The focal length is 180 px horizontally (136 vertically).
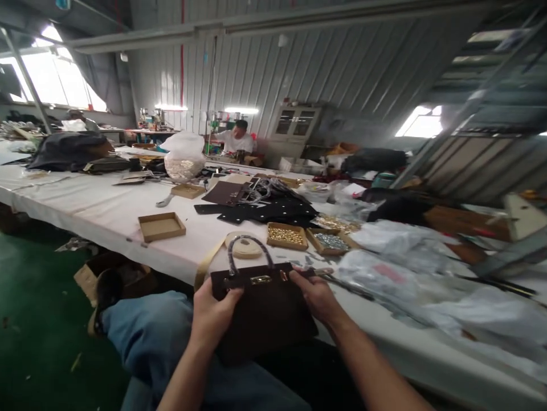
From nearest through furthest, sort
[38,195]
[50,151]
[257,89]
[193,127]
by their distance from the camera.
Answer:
[38,195]
[50,151]
[257,89]
[193,127]

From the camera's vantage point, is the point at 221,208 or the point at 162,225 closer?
the point at 162,225

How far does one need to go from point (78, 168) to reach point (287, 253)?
153.2 cm

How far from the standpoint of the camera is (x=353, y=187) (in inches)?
52.63

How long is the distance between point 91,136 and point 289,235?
165.7 cm

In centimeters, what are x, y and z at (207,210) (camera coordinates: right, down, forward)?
(-31.1, 3.1, 80.6)

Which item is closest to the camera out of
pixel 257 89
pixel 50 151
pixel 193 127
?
pixel 50 151

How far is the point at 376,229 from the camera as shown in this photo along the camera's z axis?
853 mm

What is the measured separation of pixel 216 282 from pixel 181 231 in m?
0.309

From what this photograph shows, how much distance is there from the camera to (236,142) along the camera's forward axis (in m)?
2.212

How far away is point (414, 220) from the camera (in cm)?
111.5

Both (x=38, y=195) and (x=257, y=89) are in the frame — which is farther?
(x=257, y=89)

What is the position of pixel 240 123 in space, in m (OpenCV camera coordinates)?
(-0.388, -1.299, 2.123)

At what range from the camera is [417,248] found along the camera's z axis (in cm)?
80.1

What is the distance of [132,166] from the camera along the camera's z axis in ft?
3.522

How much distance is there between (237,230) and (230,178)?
0.522 meters

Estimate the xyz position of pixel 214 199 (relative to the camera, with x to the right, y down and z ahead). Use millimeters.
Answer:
(-308, -45, 909)

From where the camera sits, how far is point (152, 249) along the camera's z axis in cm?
48.6

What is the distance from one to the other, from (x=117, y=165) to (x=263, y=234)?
48.07 inches

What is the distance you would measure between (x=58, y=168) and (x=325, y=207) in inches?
71.66

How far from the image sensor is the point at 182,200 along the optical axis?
0.831 meters

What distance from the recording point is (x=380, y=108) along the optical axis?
425.6cm
